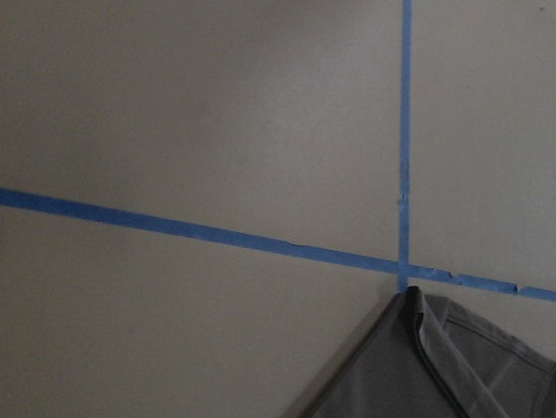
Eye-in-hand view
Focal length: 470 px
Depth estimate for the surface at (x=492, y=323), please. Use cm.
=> 42.9 centimetres
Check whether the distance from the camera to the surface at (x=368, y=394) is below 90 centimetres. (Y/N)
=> Y
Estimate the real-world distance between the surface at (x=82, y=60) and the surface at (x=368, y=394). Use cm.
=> 31.5 centimetres
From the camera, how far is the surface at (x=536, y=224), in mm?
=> 490 millimetres
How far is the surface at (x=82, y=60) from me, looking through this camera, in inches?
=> 12.7 inches
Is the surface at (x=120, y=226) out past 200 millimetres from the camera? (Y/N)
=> Y
